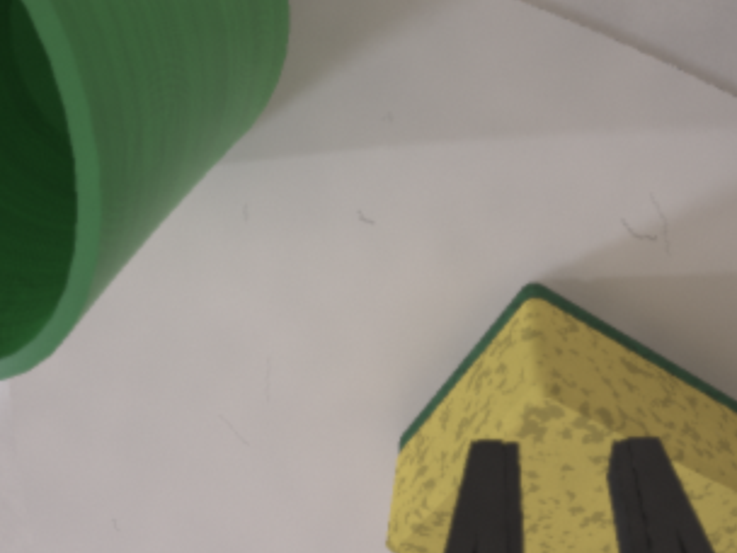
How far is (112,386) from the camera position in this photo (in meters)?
0.192

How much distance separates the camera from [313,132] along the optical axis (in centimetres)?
14.4

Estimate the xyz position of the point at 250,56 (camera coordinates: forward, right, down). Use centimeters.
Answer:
(11.2, -2.1, -3.7)

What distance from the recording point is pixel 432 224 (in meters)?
0.151

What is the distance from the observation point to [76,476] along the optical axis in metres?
0.217

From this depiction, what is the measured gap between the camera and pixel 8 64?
0.138 m

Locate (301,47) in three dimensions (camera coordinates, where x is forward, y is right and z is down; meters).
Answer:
(0.135, -0.015, -0.046)

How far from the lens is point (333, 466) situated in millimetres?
194

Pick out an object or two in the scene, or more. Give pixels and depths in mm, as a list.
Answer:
- sponge [566, 430]: 125 mm

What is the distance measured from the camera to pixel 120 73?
7.0 cm

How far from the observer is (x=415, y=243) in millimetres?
154
